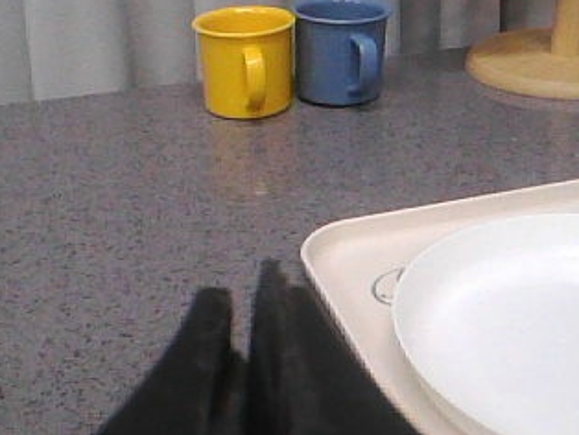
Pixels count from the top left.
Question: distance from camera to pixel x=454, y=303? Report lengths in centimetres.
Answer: 44.2 centimetres

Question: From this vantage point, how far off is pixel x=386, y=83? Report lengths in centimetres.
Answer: 73.4 centimetres

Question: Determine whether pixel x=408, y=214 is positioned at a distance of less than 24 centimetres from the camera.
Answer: No

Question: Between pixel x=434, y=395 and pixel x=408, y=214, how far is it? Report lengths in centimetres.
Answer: 15.9 centimetres

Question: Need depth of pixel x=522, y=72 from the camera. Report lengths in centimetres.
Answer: 71.1 centimetres

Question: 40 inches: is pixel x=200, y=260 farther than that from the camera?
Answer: No

